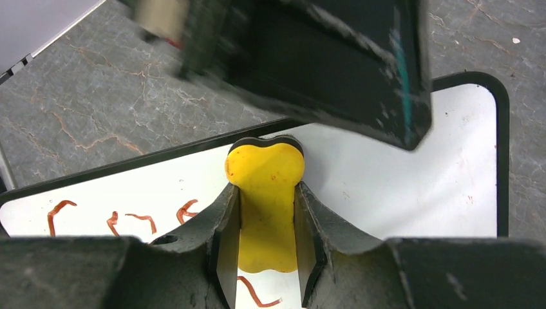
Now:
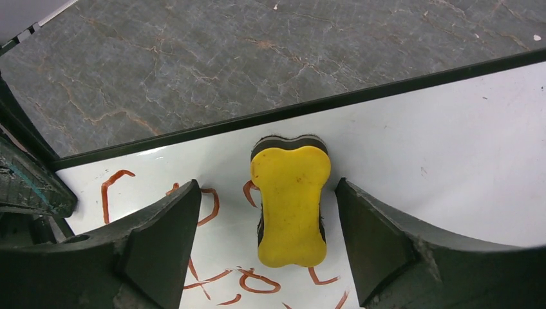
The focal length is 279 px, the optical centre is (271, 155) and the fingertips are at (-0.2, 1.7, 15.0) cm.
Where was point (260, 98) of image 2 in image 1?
[246, 116]
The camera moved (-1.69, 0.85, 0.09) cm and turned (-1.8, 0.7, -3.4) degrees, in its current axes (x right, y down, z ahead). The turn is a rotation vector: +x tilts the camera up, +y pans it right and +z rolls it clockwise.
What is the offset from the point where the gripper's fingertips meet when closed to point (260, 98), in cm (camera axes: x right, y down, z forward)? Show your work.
In image 1: (246, 116)
Lens distortion: small
Without the rotation = (246, 116) rotated by (1.8, -0.7, 3.4) degrees = (245, 105)
Parallax in x = 245 - 260 = -15 px
Pixels from centre = 245 - 271 = -26 px
Depth = (focal length × move right - pixels from centre × move ahead) / parallax = (279 × (-1.69) - (-26) × 0.09) / (-15) = (-471.51 - (-2.34)) / (-15) = -469.17 / (-15) = 31.3 cm
Right of the camera = (x - centre x) × depth / focal length = (260 - 271) × 31.3 / 279 = -1.2 cm
Down from the camera = (y - centre y) × depth / focal length = (98 - 155) × 31.3 / 279 = -6.4 cm
From the fingertips = (right, down, depth) - fingertips = (-1.2, -6.4, 31.3) - (-0.2, 1.7, 15.0) = (-1.0, -8.1, 16.3) cm
Between the fingers? no
